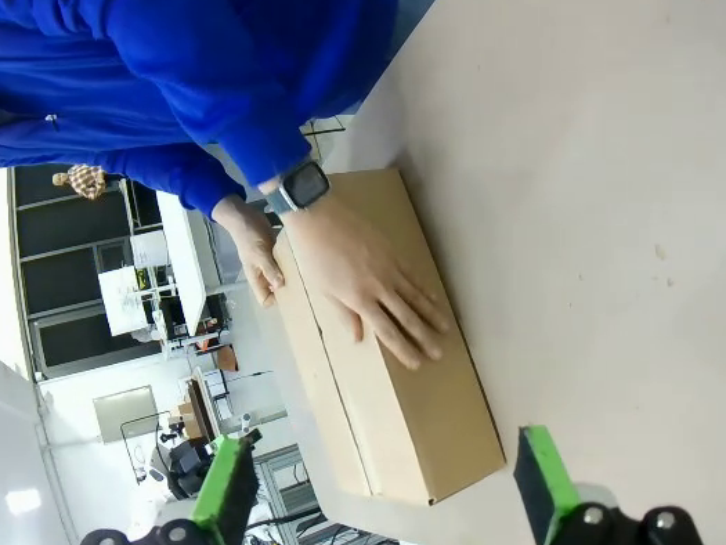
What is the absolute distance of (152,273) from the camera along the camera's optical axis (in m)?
5.346

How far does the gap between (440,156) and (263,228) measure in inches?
11.71

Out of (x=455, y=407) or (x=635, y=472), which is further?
(x=455, y=407)

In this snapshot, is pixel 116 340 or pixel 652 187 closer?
pixel 652 187

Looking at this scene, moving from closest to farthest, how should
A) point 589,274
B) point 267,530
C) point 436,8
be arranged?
1. point 589,274
2. point 436,8
3. point 267,530

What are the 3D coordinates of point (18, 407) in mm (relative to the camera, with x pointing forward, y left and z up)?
(4124, 3503, -1315)

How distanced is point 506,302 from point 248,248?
39.2 centimetres

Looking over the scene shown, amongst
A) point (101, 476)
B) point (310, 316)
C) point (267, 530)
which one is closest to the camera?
point (310, 316)

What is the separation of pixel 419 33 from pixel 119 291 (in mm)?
5431

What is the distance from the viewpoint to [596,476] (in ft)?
1.264

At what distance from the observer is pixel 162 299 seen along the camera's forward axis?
515.3 centimetres

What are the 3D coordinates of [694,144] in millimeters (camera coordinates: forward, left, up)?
(268, -213, 86)

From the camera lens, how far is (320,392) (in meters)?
0.637

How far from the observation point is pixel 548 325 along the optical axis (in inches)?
16.29

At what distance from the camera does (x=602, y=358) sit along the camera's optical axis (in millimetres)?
368

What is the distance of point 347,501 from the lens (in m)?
0.912

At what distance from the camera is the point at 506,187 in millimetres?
425

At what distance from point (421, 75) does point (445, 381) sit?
315mm

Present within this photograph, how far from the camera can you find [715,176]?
260 mm

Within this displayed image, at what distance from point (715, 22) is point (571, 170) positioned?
16.4 centimetres

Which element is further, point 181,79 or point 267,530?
point 267,530

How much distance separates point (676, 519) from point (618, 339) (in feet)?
0.977

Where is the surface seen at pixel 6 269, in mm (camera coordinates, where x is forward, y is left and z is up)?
(4738, 4079, 99)
